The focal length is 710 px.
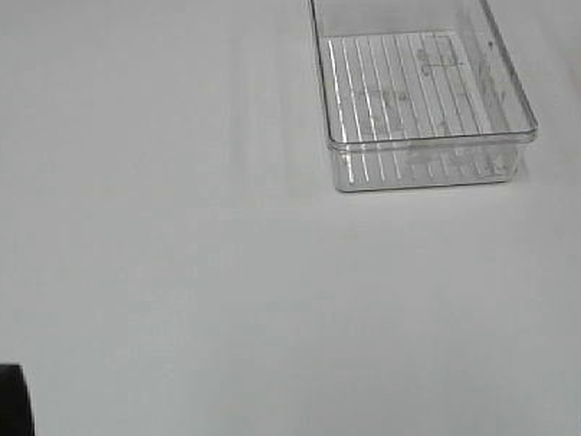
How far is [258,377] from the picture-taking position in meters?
0.39

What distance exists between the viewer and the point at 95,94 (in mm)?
551

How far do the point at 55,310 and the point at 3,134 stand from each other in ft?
0.55

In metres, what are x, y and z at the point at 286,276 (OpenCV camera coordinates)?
(-0.002, 0.036, 0.434)

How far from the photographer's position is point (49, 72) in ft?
1.87

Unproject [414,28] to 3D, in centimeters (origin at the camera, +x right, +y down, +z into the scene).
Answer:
(10.4, -15.8, 59.2)

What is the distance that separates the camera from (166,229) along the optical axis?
0.46m

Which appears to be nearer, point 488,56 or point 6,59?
point 488,56

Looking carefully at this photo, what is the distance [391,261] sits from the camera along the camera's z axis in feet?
1.44

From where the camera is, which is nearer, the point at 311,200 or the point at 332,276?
the point at 332,276

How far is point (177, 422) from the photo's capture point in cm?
37.5

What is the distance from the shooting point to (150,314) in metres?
0.42

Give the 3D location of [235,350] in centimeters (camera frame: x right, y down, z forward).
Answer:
(-3.1, 7.5, 40.2)

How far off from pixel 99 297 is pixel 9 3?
1.102 ft

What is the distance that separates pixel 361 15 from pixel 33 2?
0.944ft

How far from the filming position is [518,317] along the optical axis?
41.1 cm

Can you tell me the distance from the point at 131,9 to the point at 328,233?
0.30 meters

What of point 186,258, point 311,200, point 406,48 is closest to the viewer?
point 186,258

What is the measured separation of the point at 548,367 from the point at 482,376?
37mm

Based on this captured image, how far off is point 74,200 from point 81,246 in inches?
1.62

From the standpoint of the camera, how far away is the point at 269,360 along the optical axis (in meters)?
0.40

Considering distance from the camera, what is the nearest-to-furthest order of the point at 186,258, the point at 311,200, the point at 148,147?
1. the point at 186,258
2. the point at 311,200
3. the point at 148,147
